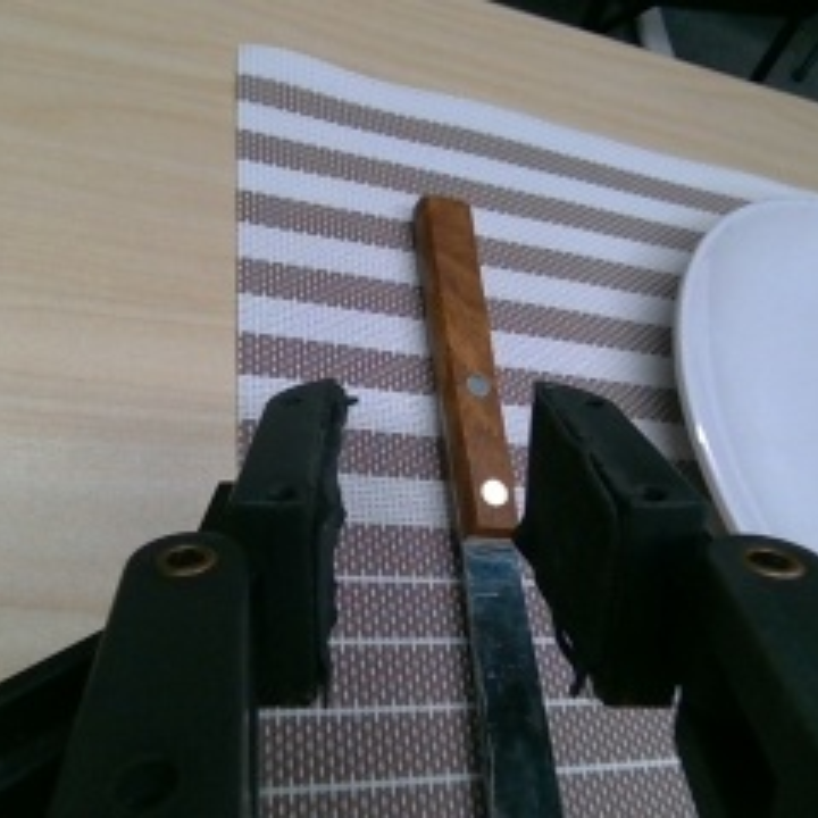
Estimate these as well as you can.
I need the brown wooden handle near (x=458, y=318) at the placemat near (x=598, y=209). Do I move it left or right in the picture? Right
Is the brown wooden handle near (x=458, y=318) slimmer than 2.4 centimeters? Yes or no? Yes
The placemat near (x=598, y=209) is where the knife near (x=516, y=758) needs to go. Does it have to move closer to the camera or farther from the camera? Farther
